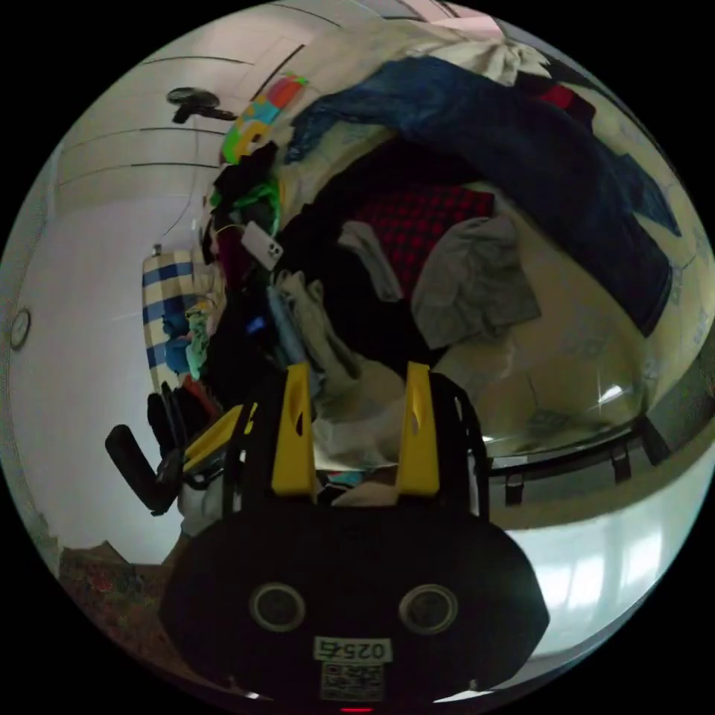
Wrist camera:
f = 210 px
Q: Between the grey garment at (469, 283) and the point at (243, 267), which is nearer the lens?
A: The grey garment at (469, 283)
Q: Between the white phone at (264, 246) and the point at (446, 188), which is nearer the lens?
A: The point at (446, 188)
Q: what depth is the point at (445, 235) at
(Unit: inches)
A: 6.9 inches
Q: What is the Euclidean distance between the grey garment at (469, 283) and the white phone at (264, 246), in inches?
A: 15.0 inches
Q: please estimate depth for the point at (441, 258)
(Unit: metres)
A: 0.182 metres
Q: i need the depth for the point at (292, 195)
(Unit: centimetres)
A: 31.2 centimetres
